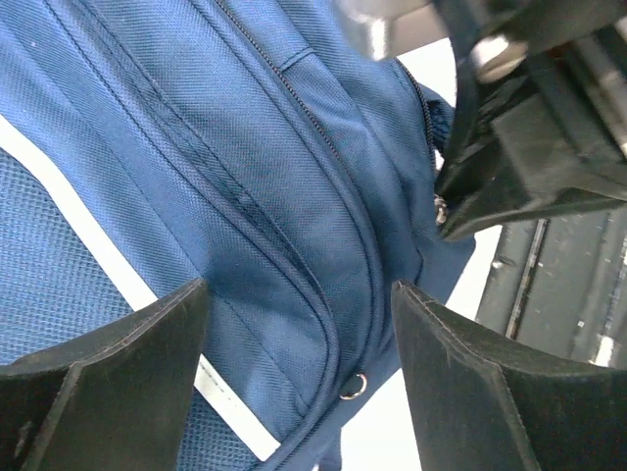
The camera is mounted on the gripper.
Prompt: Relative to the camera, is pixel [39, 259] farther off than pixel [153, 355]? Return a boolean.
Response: True

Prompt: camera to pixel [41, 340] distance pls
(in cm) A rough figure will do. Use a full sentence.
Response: In camera coordinates, pixel [41, 340] has a depth of 14 centimetres.

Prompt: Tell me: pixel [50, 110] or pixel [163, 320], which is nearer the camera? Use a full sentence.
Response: Of pixel [50, 110] and pixel [163, 320], the lower depth value goes to pixel [163, 320].

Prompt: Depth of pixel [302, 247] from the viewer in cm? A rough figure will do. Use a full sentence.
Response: Pixel [302, 247] appears at a camera distance of 16 centimetres.

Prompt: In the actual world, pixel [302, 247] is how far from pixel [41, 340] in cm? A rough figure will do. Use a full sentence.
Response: In the real scene, pixel [302, 247] and pixel [41, 340] are separated by 10 centimetres, point to point.

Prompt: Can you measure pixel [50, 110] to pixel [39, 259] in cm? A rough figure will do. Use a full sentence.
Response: Going straight from pixel [50, 110] to pixel [39, 259] covers 6 centimetres.

